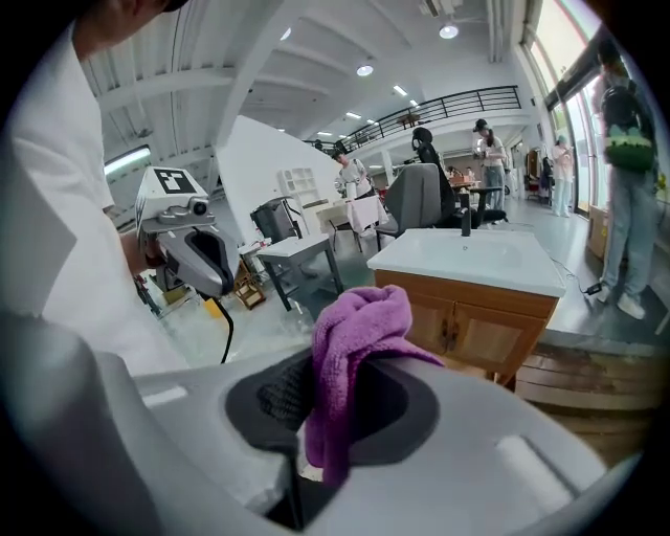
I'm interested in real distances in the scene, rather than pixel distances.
the spot at pixel 366,203–the spot at pixel 428,245 distance: 5.4 ft
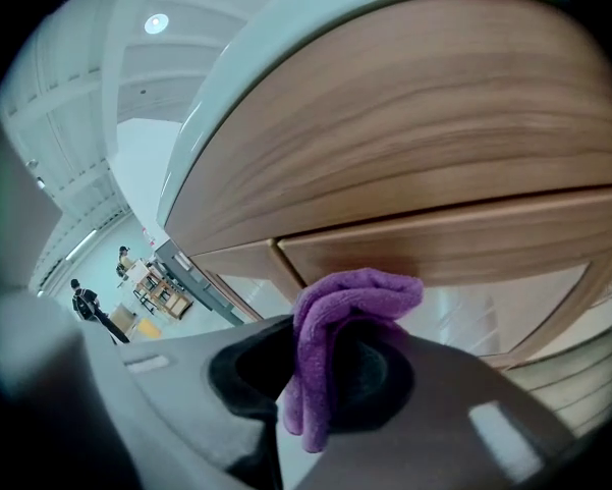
the spot at pixel 420,243–the spot at pixel 313,148 distance: 0.2 ft
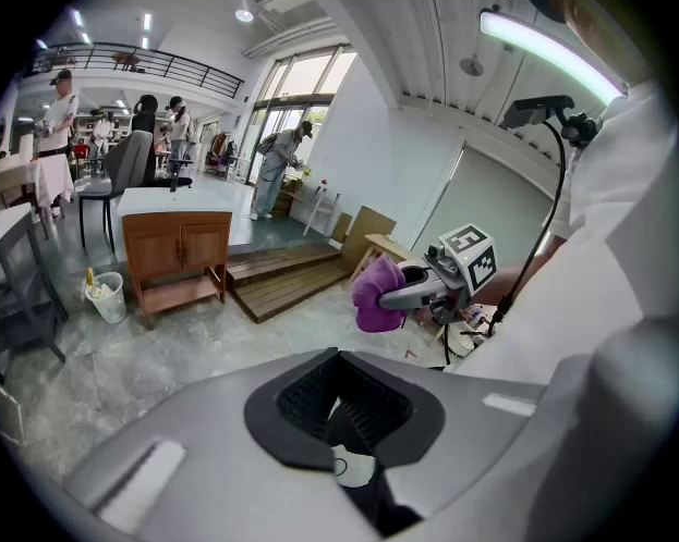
the spot at pixel 429,131–the spot at pixel 323,272 distance: 8.9 ft
